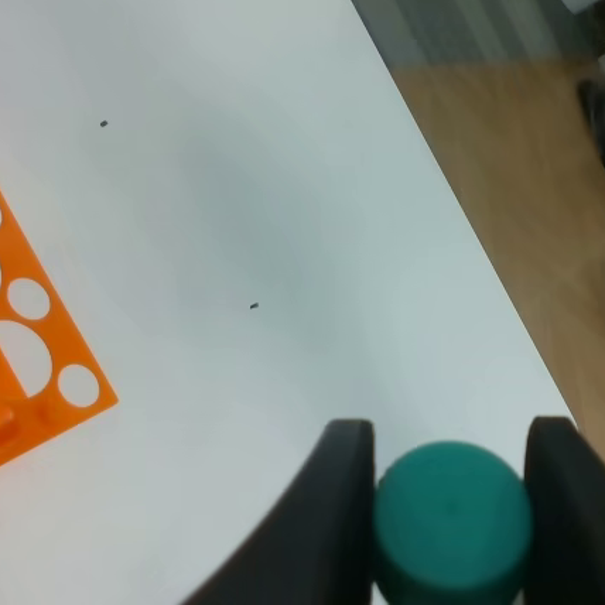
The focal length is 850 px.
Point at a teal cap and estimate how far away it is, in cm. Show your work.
Pixel: (453, 522)
Edges: (373, 523), (530, 523)
Span in the image = 530 - 373 = 157 px
Physical span ≈ 1.9 cm
Depth = focal length × physical span / span in the image = 850 × 1.9 / 157 = 10.3 cm
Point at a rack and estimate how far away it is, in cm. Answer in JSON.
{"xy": [21, 352], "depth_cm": 33.9}
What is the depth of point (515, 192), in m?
2.327
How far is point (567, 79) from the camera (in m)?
3.187
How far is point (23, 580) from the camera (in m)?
0.304
